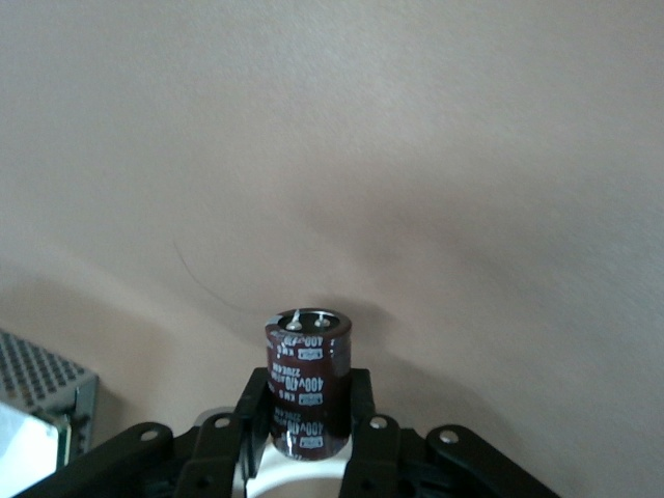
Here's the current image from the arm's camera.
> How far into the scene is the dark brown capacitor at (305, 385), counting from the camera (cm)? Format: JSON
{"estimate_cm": 13.4}
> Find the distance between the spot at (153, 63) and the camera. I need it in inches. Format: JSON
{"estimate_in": 6.7}
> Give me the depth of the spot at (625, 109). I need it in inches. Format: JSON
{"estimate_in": 5.3}
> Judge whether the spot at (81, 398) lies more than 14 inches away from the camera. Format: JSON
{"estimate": false}
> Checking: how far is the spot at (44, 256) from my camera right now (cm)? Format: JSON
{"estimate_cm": 21.1}
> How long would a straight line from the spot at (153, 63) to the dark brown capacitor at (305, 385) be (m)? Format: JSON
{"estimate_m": 0.146}
